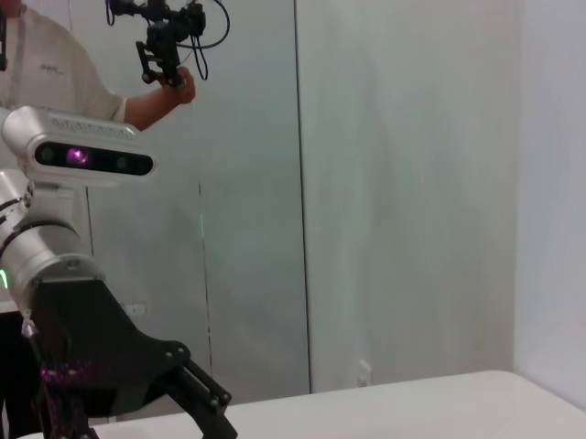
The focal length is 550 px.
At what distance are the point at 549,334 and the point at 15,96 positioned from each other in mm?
1018

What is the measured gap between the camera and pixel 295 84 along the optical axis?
1566 millimetres

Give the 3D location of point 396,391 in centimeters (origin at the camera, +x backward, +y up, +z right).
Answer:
(-67.1, -20.5, 11.7)

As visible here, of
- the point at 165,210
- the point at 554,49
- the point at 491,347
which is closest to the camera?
the point at 554,49

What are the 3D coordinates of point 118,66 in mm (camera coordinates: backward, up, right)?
(-1469, 409, -474)

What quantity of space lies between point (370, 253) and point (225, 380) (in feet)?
2.03

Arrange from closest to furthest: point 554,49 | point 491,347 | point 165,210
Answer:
point 554,49
point 491,347
point 165,210

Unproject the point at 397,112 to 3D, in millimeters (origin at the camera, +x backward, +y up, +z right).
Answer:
(-1136, 225, 202)

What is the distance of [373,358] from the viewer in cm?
129.8

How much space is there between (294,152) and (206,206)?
29.1 cm

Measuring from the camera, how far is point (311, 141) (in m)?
1.51

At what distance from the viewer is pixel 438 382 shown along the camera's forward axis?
0.70 m

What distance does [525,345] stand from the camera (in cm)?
71.6

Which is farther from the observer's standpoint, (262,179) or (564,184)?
(262,179)

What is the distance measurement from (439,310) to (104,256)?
90.6 centimetres

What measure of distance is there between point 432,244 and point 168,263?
2.557ft

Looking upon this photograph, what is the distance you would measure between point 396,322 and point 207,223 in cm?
62.1

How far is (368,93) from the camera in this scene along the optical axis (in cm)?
123.7

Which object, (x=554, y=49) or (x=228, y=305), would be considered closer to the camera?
(x=554, y=49)

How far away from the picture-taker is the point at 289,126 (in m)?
1.57

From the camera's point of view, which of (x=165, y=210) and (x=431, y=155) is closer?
(x=431, y=155)

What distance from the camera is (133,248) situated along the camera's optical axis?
1.51 meters

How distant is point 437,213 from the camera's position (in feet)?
3.39
